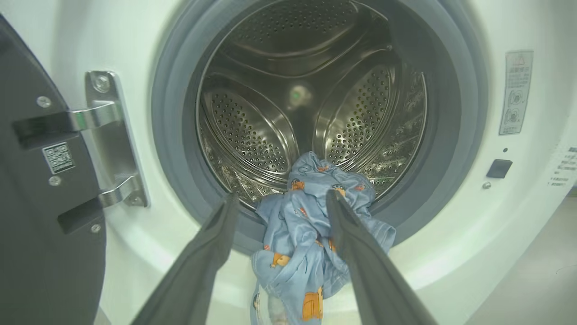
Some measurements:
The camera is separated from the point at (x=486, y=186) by 250 mm.
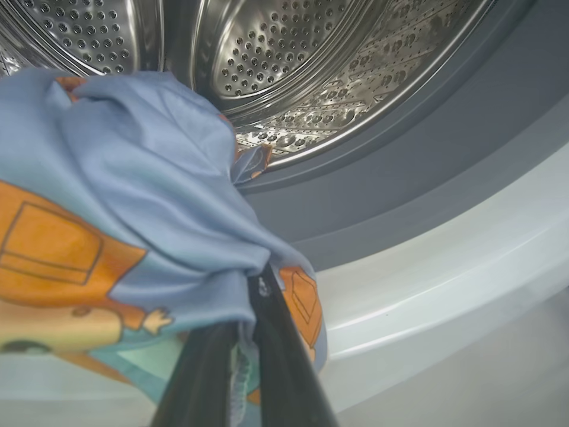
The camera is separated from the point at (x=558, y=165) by 150 mm.
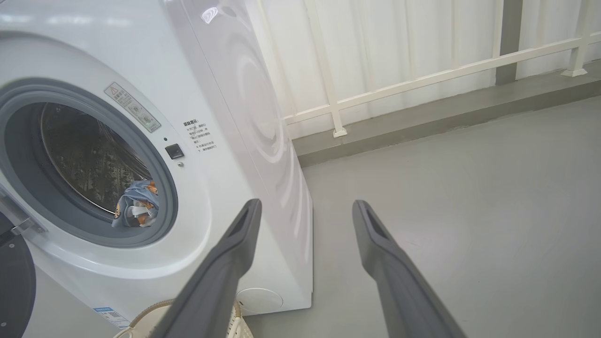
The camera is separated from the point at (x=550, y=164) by 719 mm.
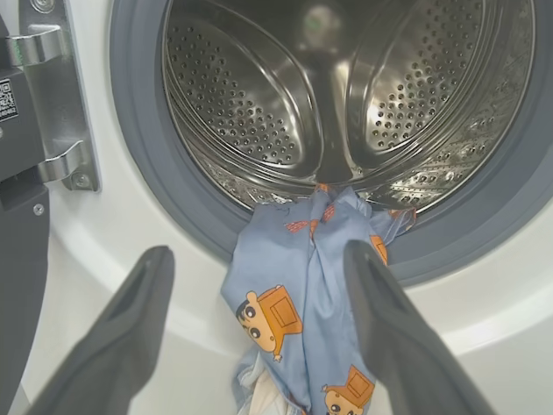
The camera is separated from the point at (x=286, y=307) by 337 mm.
